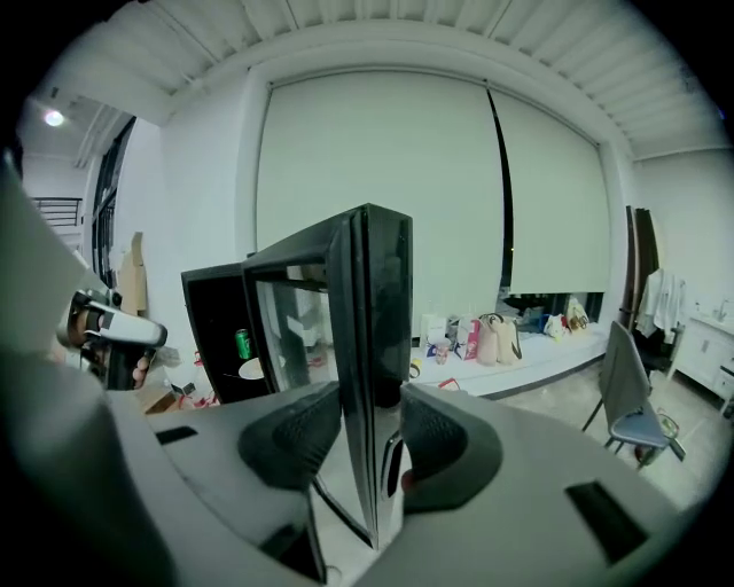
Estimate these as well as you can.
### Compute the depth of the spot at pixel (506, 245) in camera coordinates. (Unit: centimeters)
The depth is 98.9 cm.

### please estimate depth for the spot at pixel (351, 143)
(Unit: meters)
Its depth is about 0.830 m.

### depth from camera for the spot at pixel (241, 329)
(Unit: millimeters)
About 613 mm.

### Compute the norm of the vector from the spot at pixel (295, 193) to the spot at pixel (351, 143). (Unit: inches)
That's roughly 17.8 in.

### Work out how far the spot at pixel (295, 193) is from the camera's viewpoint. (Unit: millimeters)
The depth is 901 mm.

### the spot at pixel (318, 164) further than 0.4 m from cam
yes

